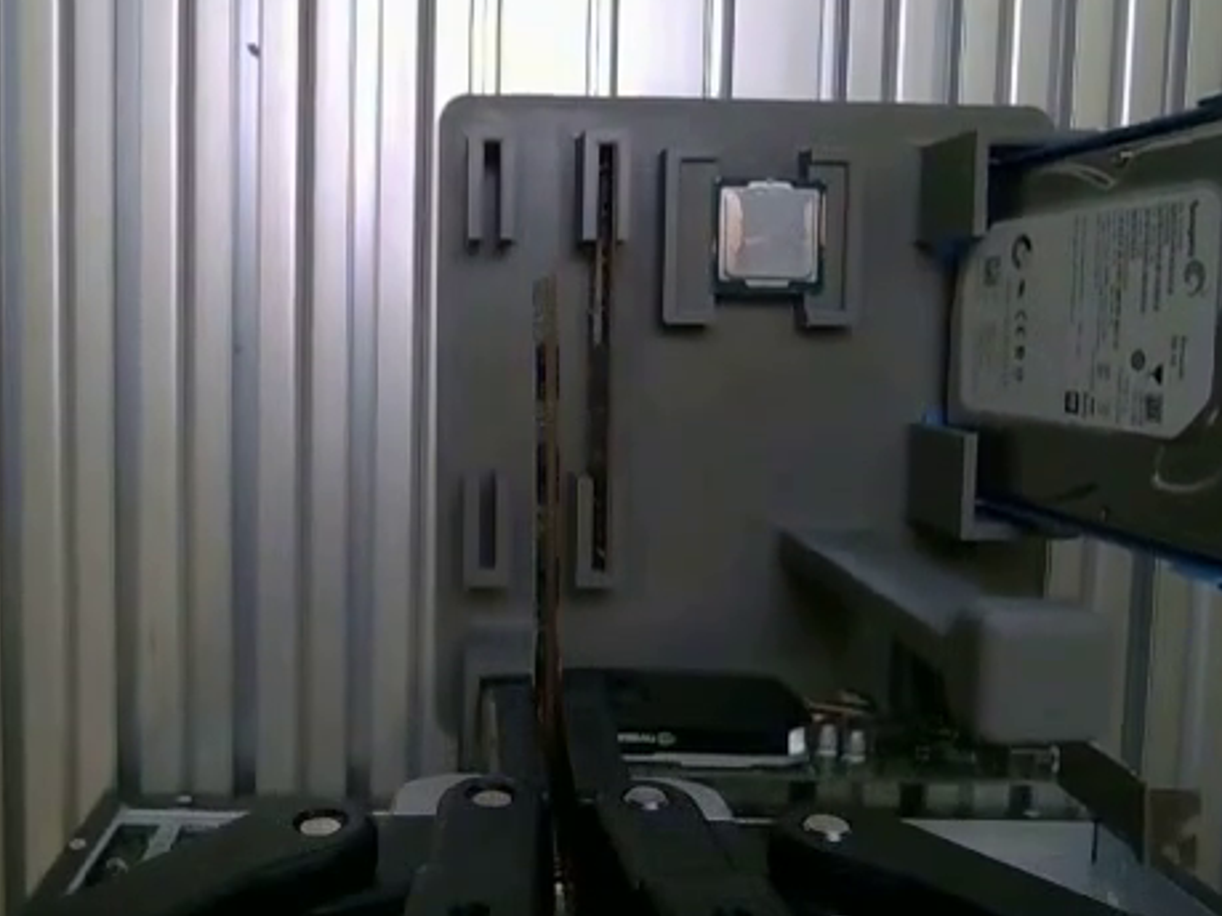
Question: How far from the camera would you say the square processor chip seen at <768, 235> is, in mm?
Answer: 337 mm

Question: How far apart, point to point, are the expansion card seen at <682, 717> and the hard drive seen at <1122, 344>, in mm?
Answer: 150 mm

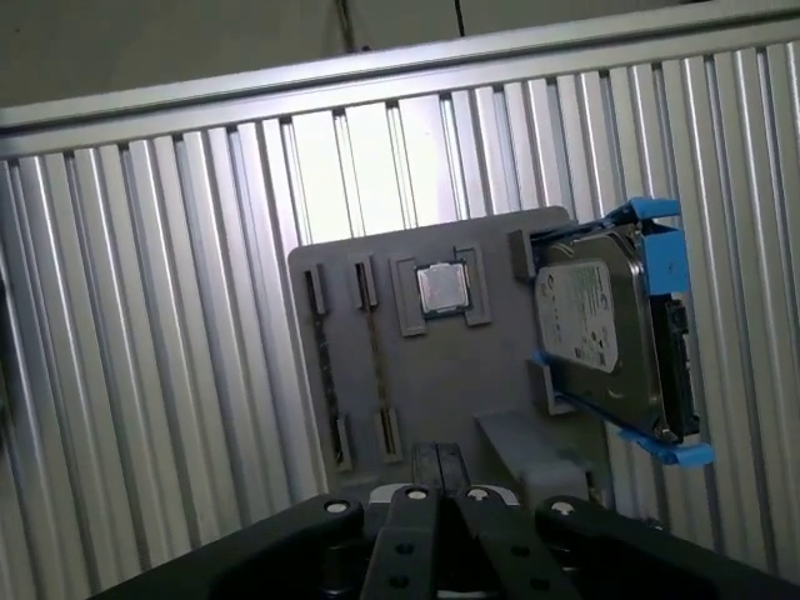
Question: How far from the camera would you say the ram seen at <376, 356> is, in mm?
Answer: 359 mm

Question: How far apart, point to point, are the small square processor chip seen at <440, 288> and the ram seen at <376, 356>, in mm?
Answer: 68 mm

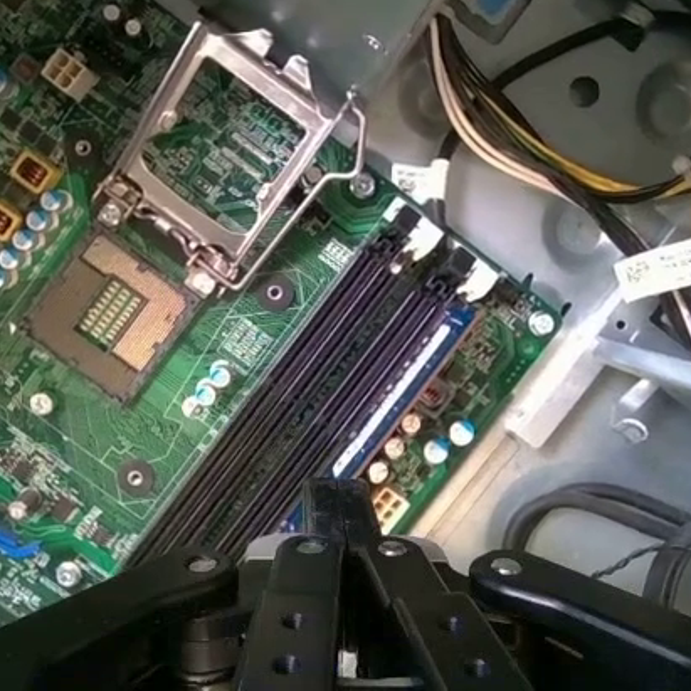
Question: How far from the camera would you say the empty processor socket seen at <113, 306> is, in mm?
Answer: 211 mm

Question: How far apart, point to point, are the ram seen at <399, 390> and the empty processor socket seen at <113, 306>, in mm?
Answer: 93 mm

